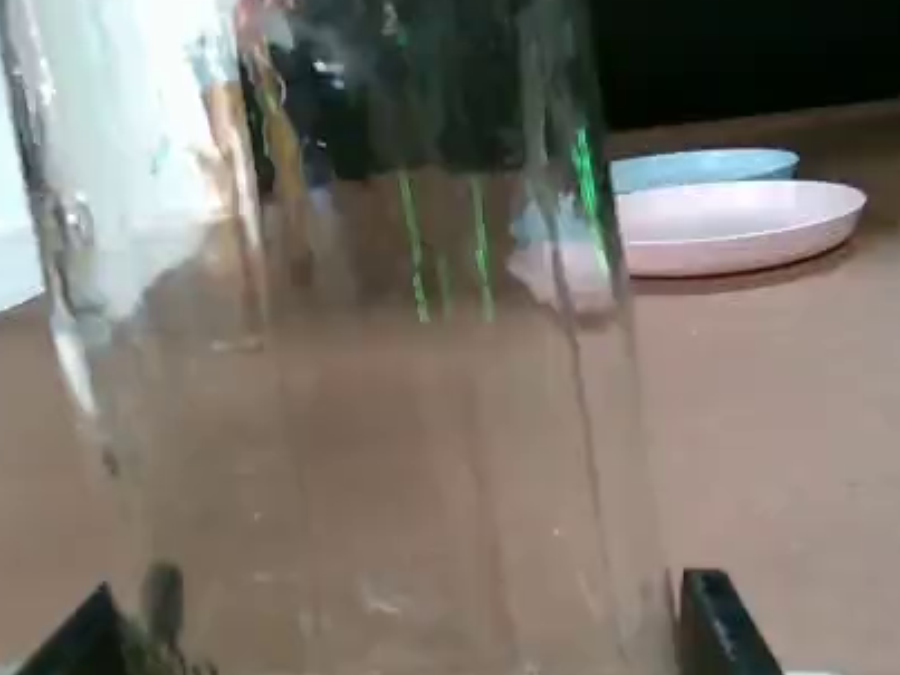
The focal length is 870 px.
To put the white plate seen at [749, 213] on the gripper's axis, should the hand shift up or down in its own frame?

up

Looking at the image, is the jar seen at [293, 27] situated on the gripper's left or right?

left

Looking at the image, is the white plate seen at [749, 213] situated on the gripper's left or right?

right

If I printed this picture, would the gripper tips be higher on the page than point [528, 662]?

yes

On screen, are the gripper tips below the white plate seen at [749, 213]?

yes

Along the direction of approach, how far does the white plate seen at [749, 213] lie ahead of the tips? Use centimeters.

roughly 40.4 cm

